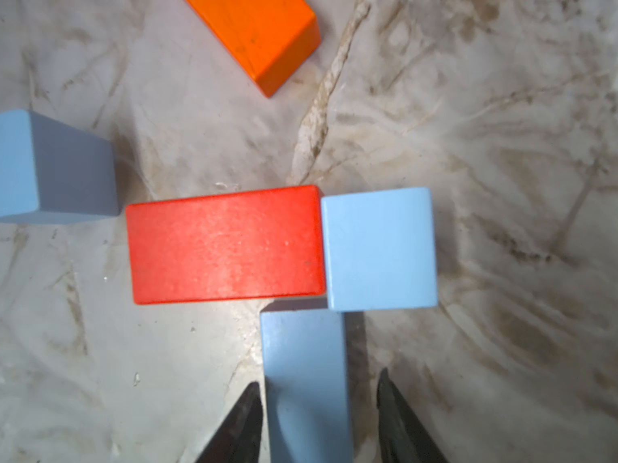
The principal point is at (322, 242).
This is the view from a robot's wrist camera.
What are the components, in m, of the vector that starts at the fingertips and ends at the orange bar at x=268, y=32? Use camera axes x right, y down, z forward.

-0.018, -0.115, -0.005

